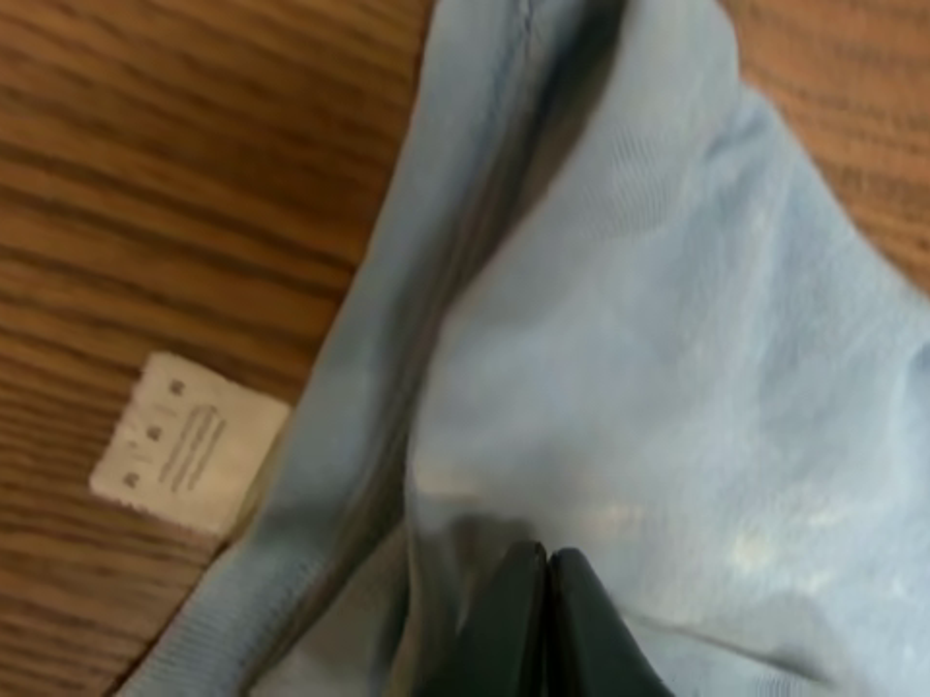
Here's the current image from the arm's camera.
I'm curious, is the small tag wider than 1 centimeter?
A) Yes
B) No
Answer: A)
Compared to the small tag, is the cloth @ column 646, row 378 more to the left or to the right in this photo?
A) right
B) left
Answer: A)
